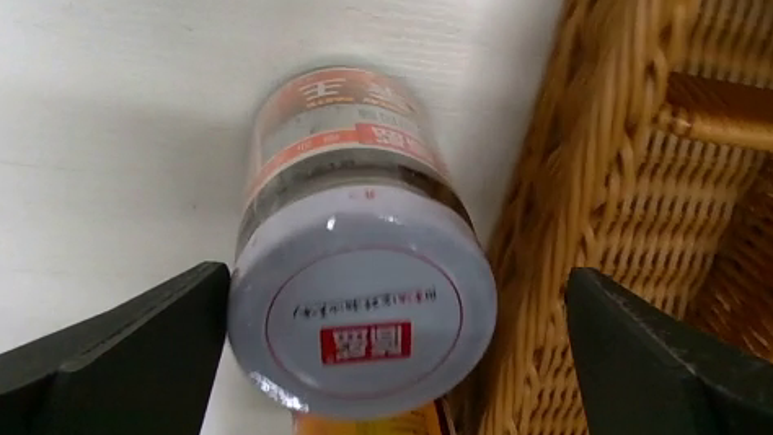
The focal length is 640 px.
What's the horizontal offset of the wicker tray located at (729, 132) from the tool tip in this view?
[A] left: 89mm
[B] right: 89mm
B

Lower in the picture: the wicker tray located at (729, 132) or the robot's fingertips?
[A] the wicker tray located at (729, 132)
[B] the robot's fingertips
B

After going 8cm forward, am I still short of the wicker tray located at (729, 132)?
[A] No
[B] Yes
A

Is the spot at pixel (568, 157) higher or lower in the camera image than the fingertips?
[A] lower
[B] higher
B

